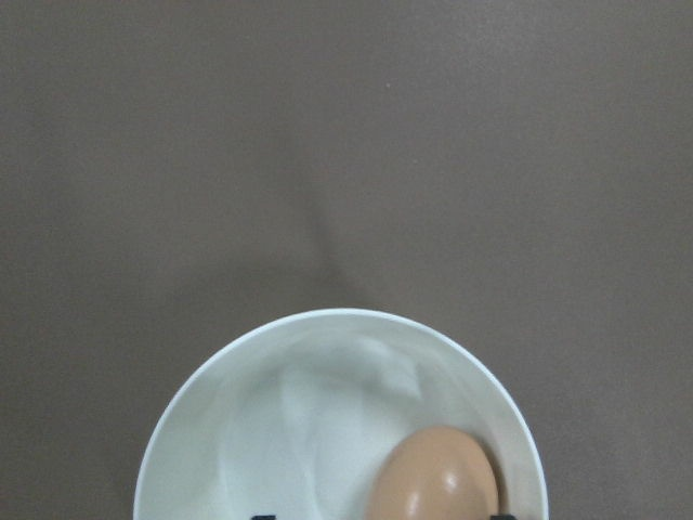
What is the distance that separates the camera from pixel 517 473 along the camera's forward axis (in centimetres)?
17.0

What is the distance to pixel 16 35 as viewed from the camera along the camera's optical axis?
0.631ft

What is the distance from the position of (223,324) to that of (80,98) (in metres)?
0.102

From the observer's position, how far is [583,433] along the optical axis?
195 millimetres

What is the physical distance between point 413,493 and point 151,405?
0.329ft

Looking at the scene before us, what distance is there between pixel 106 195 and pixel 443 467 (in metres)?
0.155

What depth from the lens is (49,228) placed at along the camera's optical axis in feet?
0.622

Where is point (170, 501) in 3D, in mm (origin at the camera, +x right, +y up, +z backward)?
(-57, -77, -163)

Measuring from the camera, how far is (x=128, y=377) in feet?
0.618

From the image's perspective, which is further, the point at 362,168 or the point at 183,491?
the point at 362,168

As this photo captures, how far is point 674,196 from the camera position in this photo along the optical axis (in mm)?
201

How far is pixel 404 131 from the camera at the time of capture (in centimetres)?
19.7

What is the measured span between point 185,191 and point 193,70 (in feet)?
0.154

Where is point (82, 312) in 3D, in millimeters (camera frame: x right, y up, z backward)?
(-99, -19, -189)

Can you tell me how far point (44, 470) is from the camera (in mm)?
186

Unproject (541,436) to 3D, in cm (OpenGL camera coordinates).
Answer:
(7.5, -6.7, -19.4)

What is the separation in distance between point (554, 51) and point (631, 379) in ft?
0.438

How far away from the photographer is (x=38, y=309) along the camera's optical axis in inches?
7.40

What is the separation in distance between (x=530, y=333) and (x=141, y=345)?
14.8cm
